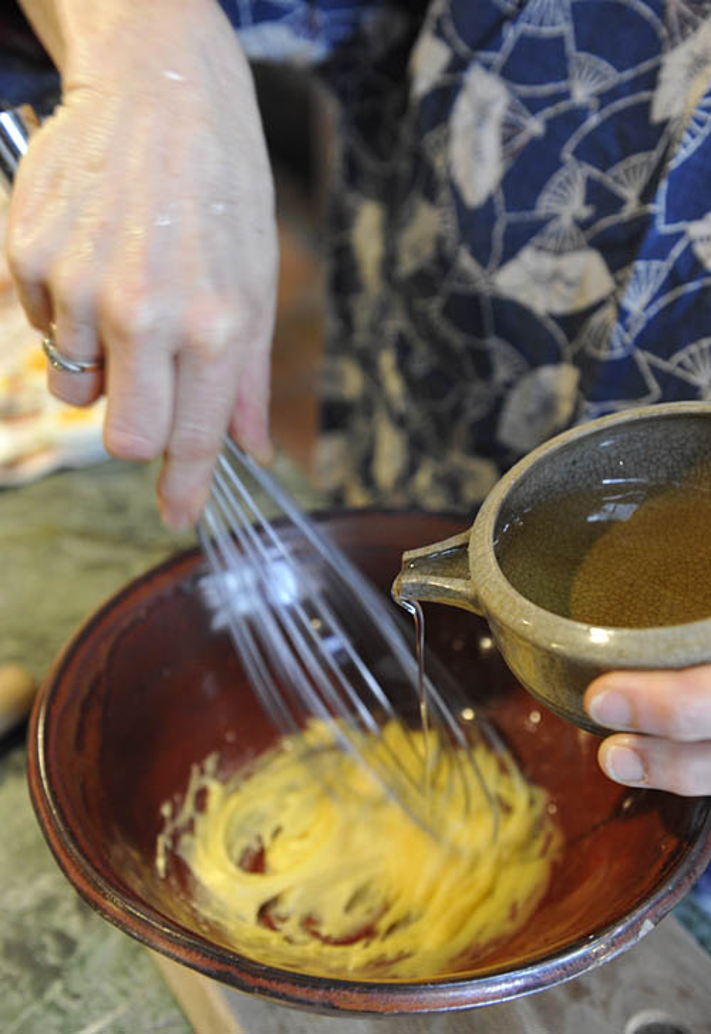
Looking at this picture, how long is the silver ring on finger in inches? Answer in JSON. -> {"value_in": 0.8}
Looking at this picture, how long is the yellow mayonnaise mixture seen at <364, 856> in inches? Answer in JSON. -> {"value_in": 5.5}
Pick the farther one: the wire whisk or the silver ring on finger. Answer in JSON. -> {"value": "wire whisk"}
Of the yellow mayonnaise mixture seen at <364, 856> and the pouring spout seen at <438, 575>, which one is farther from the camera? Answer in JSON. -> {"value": "yellow mayonnaise mixture"}
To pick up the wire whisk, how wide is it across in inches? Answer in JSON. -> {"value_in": 2.4}
